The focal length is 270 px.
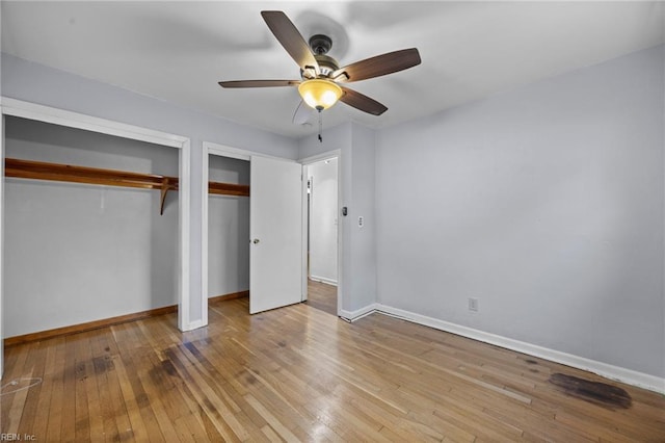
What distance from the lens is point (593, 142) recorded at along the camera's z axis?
2.23 m

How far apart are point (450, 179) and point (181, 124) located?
3.05 meters

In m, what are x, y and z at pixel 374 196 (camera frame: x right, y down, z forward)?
(0.59, -0.35, 3.78)

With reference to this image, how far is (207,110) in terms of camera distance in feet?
10.2

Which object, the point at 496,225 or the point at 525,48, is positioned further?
the point at 496,225

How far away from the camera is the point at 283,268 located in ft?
12.6

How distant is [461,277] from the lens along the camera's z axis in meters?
2.96

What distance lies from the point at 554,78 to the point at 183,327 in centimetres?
437

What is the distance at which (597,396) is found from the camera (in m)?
1.90

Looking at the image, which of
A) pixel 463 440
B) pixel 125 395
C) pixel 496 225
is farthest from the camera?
pixel 496 225

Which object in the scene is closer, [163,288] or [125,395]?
[125,395]

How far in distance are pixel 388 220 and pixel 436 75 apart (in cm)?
180

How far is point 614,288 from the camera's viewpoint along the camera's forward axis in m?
2.14

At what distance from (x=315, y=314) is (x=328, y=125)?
250 cm

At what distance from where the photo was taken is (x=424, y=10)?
165 centimetres

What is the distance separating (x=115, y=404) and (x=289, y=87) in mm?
2802

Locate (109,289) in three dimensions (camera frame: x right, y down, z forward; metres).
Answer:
(-2.61, 0.80, 3.18)

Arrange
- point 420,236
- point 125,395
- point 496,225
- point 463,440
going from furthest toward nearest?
point 420,236, point 496,225, point 125,395, point 463,440

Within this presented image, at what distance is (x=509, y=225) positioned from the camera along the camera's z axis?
104 inches

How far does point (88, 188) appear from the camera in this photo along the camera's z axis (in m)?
3.03

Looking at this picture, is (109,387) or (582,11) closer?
(582,11)

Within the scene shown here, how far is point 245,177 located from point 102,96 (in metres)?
2.05

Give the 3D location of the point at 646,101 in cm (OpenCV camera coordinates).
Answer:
(235, -90, 203)
